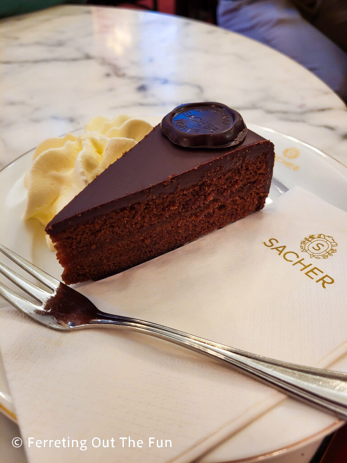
[request] Judging from the image, how far is the chocolate seal medallion seen at (204, 126) from the slice of chocolate cake seen at (164, 193)? Use a full sentence.
[reply] The direct distance between the chocolate seal medallion seen at (204, 126) and the slice of chocolate cake seen at (164, 193) works out to 3.5 centimetres.
[request] Judging from the image, how far is the whipped cream dollop seen at (76, 162) from point (328, 183)? Use a full sentence.
[reply] The direct distance between the whipped cream dollop seen at (76, 162) and point (328, 183) works out to 11.1 centimetres.
[request] Judging from the image, how far is point (45, 105) from point (289, 269)? Use a full sentence.
[reply] The direct distance between point (45, 105) and point (289, 269) works out to 18.4 centimetres.
[request] Need depth of the slice of chocolate cake from the camera. Use a full sentence.
[reply] In this image, the depth of the slice of chocolate cake is roughly 21.3 centimetres.
[request] Compute the depth of the chocolate seal medallion in camera coordinates. Use a full sentence.
[reply] The estimated depth of the chocolate seal medallion from the camera is 22.2 centimetres.
[request] Estimate how far from the lens point (236, 173) is. Use a full sentence.
[reply] Point (236, 173) appears at a camera distance of 22.7 centimetres.
